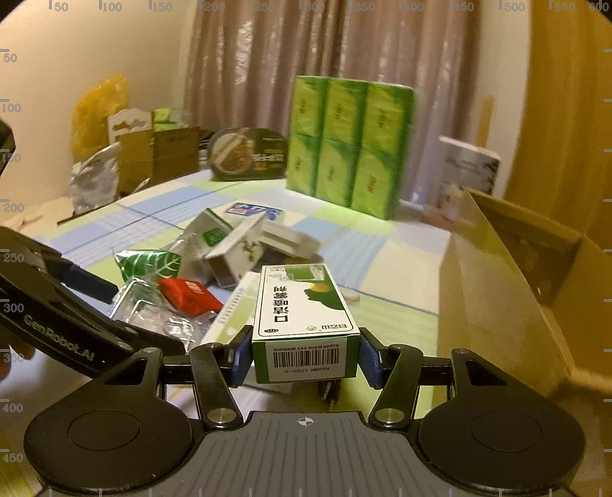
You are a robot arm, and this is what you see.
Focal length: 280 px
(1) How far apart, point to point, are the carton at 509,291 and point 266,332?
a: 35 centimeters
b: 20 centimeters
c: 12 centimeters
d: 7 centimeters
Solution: c
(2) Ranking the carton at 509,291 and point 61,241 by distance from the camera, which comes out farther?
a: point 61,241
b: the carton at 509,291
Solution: a
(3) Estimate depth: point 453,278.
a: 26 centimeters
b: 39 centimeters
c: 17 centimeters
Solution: a
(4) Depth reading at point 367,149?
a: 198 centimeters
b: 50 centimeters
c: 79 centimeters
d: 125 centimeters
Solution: b
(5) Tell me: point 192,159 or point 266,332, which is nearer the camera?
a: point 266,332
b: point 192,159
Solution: a
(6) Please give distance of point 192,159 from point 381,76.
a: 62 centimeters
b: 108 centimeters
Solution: b
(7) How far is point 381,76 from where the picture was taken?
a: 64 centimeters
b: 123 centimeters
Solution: b
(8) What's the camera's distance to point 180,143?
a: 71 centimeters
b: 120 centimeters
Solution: b
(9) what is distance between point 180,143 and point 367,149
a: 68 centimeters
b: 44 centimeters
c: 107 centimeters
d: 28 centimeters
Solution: c
